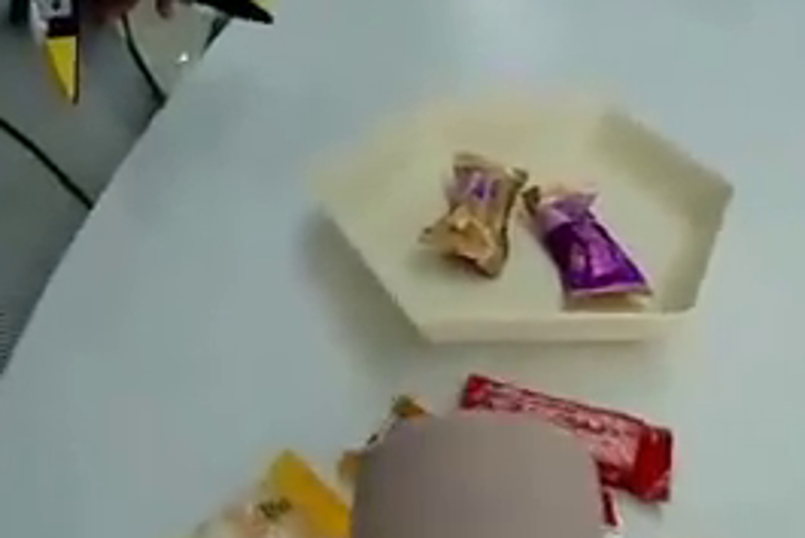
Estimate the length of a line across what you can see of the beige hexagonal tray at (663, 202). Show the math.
Physical span: about 20.7 cm
Opposite edges: (333, 221), (725, 214)
Span in pixels = sqrt((725 - 333)^2 + (221 - 214)^2) = 392 px
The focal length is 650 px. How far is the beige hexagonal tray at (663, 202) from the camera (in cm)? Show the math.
Depth = focal length * physical span / span in pixels = 650 * 20.7 / 392 = 34.3 cm
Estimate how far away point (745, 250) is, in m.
0.35
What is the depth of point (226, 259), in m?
0.33
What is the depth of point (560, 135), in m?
0.40
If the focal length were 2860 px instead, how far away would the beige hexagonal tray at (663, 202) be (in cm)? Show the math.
Depth = focal length * physical span / span in pixels = 2860 * 20.7 / 392 = 151.0 cm
